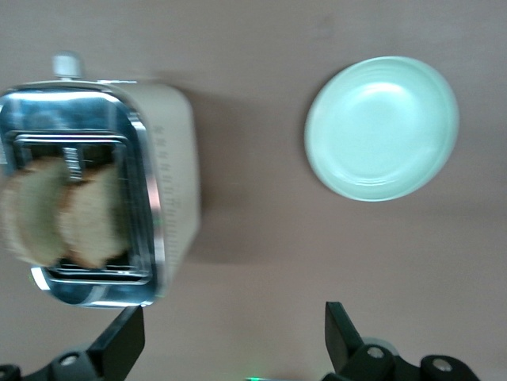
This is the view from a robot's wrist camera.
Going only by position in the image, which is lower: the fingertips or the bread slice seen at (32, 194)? the fingertips
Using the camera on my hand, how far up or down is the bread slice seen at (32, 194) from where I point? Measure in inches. 2.0 inches up
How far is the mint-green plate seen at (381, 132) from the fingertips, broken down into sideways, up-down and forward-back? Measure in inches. 7.4 inches right, then 4.9 inches up, then 11.2 inches forward
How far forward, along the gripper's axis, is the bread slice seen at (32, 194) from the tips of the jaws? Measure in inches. 4.9 inches
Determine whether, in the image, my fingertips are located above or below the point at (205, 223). below
